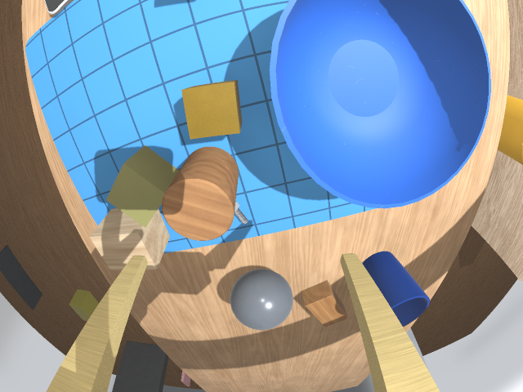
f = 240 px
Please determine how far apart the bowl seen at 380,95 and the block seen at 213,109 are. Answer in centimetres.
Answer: About 13.0 cm.
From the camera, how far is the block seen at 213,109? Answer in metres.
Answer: About 0.140 m.
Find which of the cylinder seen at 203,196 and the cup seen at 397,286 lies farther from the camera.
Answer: The cup.
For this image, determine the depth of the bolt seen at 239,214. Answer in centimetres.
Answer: About 21.1 cm.
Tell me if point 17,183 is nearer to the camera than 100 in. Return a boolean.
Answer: True
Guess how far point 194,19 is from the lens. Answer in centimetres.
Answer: About 13.5 cm.
